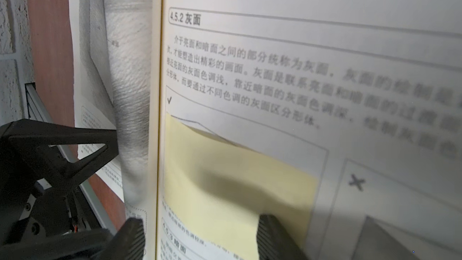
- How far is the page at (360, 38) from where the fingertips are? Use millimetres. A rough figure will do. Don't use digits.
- Eighty-three millimetres.
